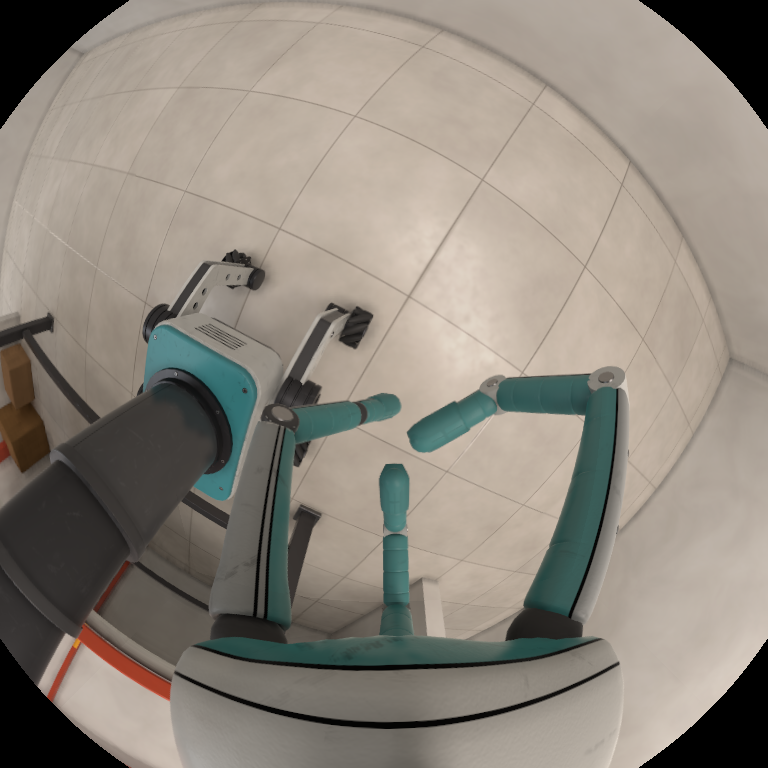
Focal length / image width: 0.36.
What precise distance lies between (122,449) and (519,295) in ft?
2.862

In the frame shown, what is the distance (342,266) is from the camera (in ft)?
2.184

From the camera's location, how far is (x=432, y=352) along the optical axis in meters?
0.741

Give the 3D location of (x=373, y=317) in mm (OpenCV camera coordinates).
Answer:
(-27, -174, 711)

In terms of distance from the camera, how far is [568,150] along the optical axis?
0.503m

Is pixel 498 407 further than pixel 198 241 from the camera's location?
No

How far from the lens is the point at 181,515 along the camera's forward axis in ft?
3.371

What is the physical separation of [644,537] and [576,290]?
1.455 m

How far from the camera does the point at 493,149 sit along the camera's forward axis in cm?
53.4

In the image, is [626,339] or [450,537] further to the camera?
[450,537]

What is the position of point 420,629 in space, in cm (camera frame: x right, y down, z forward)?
(15.7, 105.9, 86.0)

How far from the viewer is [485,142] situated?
20.76 inches

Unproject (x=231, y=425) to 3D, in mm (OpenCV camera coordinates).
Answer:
(-231, 63, 375)

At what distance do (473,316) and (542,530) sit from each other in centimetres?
102.6

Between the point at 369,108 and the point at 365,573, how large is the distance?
1.763m

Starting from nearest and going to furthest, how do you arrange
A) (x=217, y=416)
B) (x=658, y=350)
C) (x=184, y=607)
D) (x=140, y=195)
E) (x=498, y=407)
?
(x=498, y=407)
(x=217, y=416)
(x=140, y=195)
(x=658, y=350)
(x=184, y=607)

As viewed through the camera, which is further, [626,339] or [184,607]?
[184,607]

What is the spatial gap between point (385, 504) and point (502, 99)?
103.6 centimetres

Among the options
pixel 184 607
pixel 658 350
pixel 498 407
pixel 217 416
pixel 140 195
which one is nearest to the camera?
pixel 498 407

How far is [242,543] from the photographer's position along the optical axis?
0.152 ft

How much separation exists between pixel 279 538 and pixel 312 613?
195.7cm

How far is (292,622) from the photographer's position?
4.572ft

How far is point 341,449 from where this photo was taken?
33.44 inches
